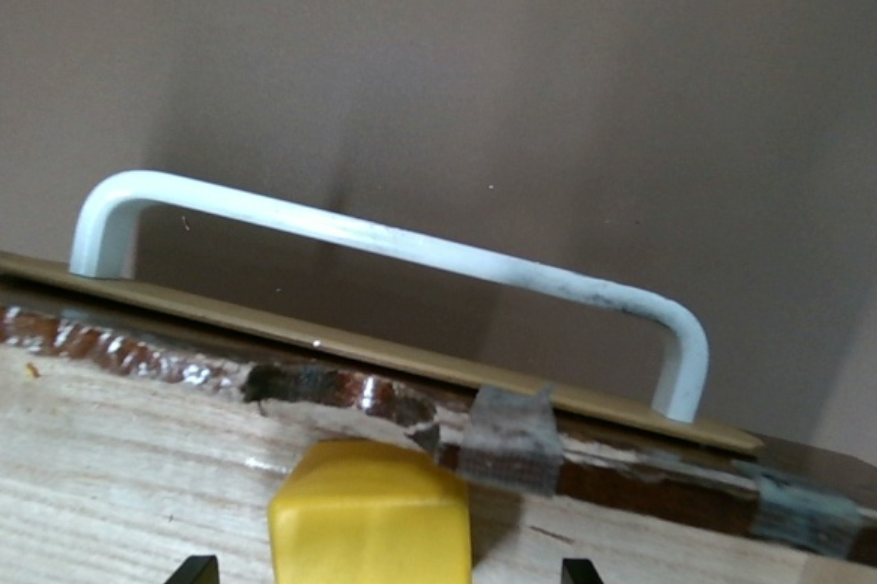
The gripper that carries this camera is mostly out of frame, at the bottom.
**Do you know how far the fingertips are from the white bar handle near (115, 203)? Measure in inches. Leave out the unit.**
4.9

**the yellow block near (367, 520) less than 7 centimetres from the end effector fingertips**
yes

